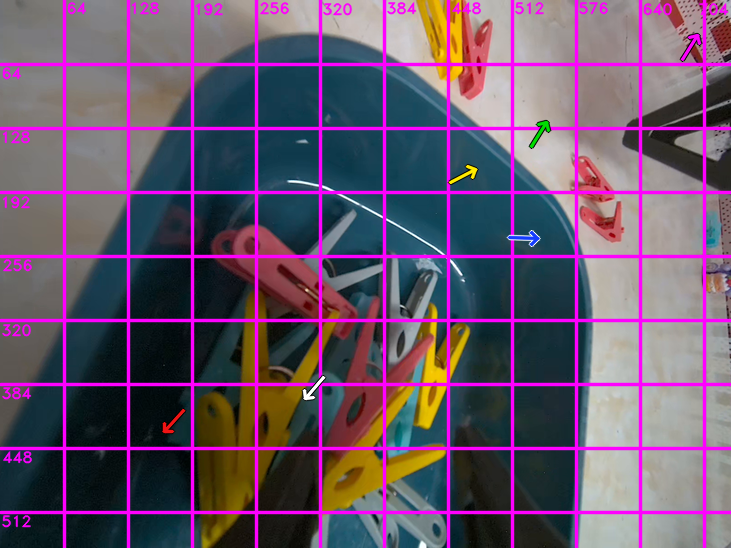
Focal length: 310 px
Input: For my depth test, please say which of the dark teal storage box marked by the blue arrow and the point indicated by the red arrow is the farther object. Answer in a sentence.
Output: In this photo, of the dark teal storage box marked by the blue arrow and the point indicated by the red arrow, the more distant one is the dark teal storage box marked by the blue arrow.
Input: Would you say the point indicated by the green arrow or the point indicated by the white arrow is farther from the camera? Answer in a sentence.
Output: Of the point indicated by the green arrow and the point indicated by the white arrow, the camera is farther from the point indicated by the green arrow.
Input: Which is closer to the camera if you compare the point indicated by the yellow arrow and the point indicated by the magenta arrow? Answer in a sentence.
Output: Between the point indicated by the yellow arrow and the point indicated by the magenta arrow, the one that comes first in depth is the point indicated by the yellow arrow.
